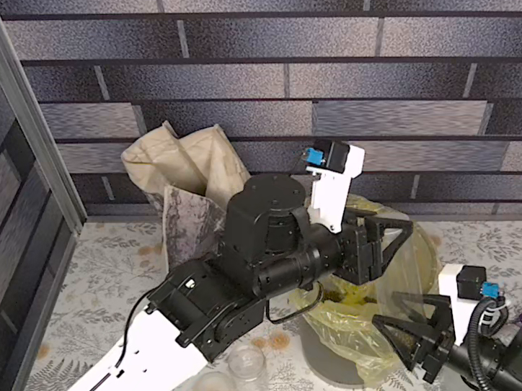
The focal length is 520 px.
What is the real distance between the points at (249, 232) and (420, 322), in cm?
34.1
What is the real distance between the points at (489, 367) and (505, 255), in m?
0.623
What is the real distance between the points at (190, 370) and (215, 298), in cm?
6.8
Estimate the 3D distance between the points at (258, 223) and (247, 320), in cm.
9.2
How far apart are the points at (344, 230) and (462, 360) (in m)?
0.227
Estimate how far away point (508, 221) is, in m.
1.236
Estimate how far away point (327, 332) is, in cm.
75.4
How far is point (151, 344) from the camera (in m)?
0.444
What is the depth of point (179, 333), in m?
0.444
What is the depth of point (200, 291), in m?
0.464
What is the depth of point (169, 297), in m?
0.466
